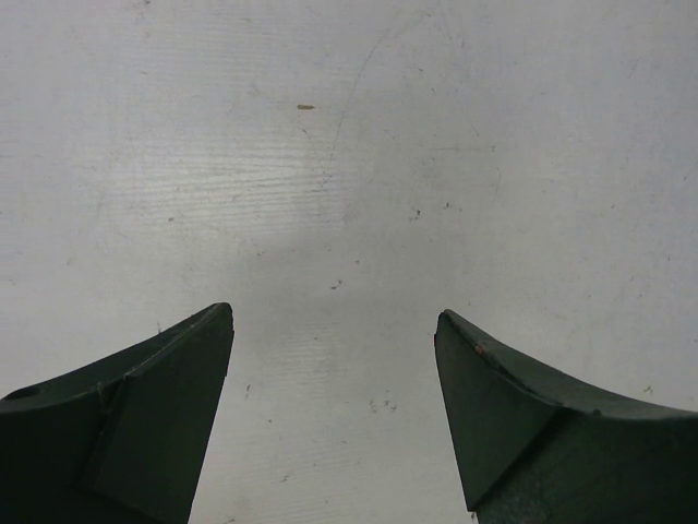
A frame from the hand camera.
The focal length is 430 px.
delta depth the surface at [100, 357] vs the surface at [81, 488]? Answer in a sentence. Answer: Behind the surface at [81, 488], at a greater camera distance, sits the surface at [100, 357], by 23.3 cm.
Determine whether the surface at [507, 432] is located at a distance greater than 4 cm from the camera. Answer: Yes.
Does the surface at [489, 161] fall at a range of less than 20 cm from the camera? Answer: No.
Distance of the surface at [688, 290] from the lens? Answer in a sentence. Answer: Measured from the camera, the surface at [688, 290] is 36.8 cm away.
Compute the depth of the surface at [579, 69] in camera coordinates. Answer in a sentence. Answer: The depth of the surface at [579, 69] is 33.2 cm.
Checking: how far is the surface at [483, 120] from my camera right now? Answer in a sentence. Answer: From the lens, the surface at [483, 120] is about 32.5 cm away.
